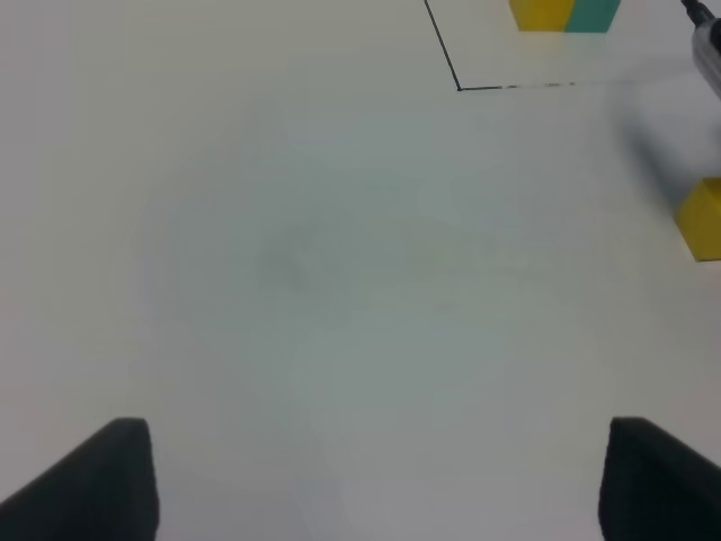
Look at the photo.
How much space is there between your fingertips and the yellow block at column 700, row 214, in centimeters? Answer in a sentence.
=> The yellow block at column 700, row 214 sits 37.8 cm from the gripper's fingertips.
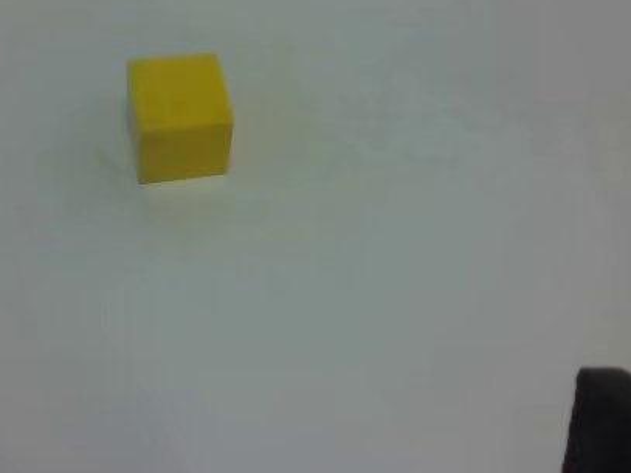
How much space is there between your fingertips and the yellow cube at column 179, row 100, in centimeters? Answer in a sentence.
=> The yellow cube at column 179, row 100 sits 26.8 cm from the gripper's fingertips.
